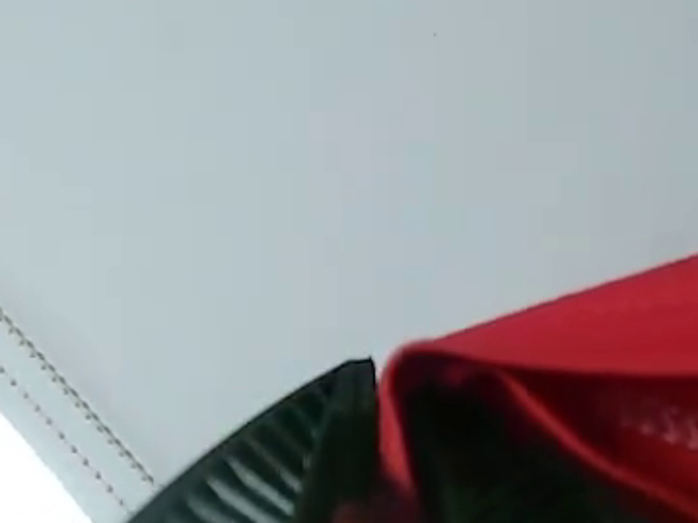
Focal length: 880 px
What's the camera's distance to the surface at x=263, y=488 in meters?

0.10 m.

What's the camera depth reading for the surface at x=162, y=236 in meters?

0.77 m.

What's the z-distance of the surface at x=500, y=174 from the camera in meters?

0.65 m.

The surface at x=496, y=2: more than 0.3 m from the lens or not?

Yes.

